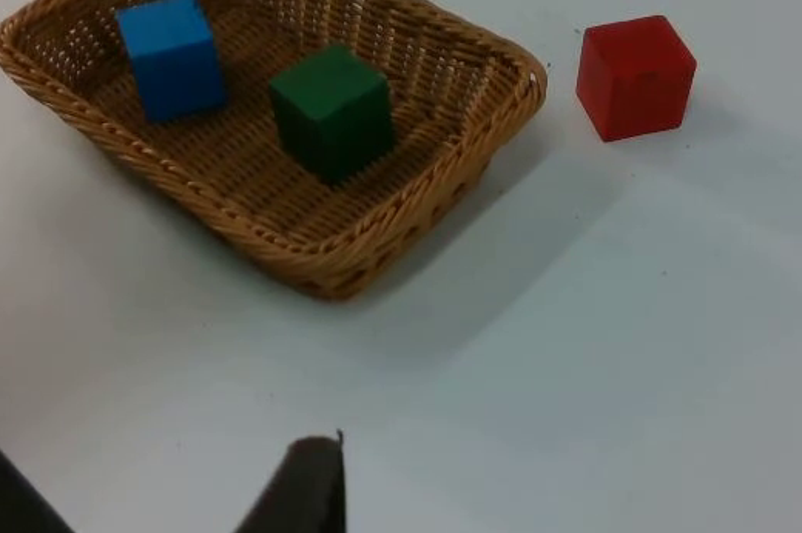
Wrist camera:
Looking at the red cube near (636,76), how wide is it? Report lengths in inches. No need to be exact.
Approx. 3 in.
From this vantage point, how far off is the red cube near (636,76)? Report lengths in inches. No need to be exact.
Approx. 21 in.
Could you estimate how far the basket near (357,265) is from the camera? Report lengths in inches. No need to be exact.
Approx. 18 in.
